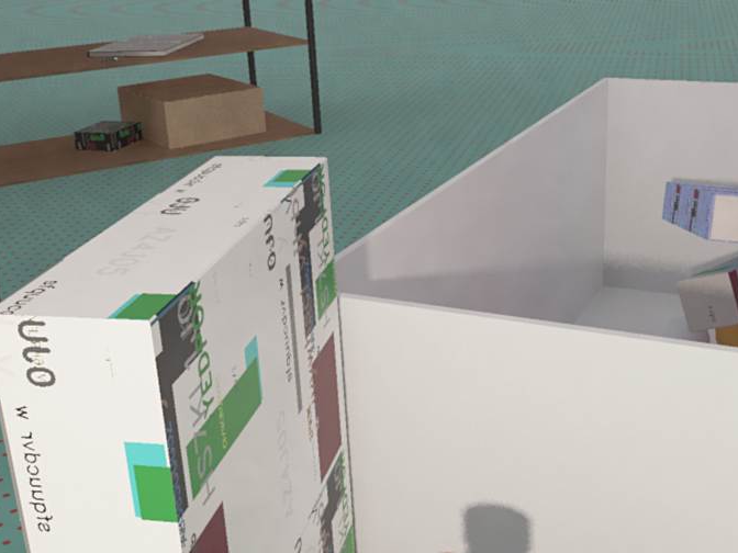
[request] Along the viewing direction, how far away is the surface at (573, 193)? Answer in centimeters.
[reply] 95 cm
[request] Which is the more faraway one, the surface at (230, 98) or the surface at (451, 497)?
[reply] The surface at (230, 98)
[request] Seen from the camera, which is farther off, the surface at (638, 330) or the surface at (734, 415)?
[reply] The surface at (638, 330)
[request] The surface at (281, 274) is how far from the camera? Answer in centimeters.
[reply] 43 cm
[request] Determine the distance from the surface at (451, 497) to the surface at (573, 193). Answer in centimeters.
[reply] 49 cm
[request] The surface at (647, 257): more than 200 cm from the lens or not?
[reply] No
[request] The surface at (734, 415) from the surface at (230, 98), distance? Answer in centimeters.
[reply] 146 cm
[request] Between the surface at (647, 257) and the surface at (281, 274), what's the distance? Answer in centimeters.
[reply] 71 cm
